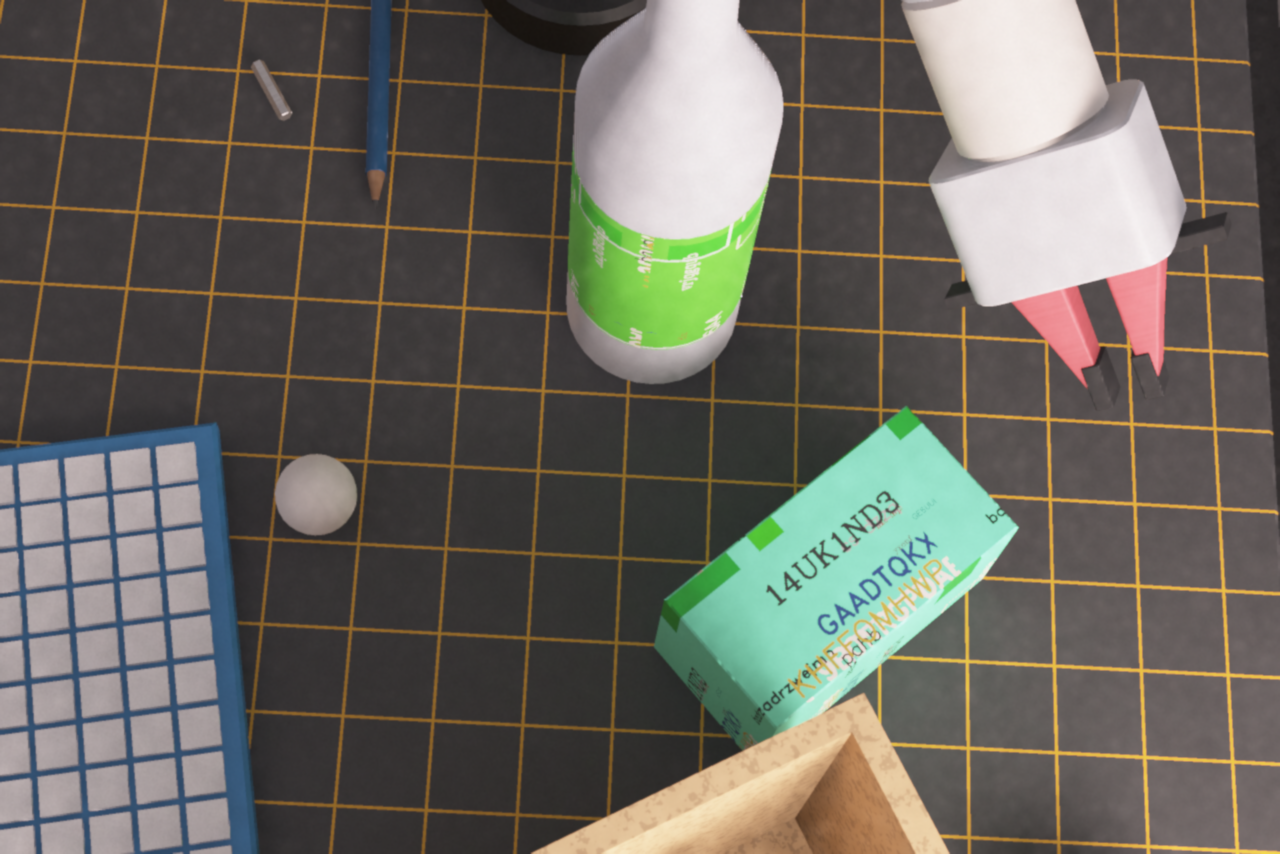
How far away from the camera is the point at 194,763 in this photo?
872 millimetres

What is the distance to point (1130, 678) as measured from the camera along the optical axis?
3.021 ft

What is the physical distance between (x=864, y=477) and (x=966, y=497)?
0.04 m

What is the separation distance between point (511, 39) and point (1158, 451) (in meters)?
0.35

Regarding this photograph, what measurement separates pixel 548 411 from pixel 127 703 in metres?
0.22

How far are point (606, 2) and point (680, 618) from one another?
0.30 metres

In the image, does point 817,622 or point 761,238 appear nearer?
point 817,622

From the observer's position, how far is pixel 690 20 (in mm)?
712

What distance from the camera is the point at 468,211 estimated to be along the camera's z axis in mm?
980

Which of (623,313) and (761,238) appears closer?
(623,313)

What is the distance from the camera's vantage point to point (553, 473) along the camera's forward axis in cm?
94.0

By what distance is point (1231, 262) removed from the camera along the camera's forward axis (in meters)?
0.99

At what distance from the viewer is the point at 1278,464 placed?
1764 millimetres

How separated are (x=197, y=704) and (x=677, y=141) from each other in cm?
31.1

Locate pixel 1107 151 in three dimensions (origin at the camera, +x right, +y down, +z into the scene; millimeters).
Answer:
(169, -100, 788)

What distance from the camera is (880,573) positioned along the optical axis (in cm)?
85.3

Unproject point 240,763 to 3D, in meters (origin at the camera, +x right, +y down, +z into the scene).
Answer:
(-0.161, 0.135, 0.876)

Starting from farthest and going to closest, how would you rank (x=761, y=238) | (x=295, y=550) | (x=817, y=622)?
(x=761, y=238)
(x=295, y=550)
(x=817, y=622)

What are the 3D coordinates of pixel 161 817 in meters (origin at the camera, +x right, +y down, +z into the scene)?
(-0.190, 0.155, 0.864)

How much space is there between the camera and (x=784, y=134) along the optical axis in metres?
1.00

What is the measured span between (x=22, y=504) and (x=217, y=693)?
0.12 metres

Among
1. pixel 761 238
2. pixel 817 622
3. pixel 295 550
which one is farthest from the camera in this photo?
pixel 761 238

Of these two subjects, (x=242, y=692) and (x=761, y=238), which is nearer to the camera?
(x=242, y=692)
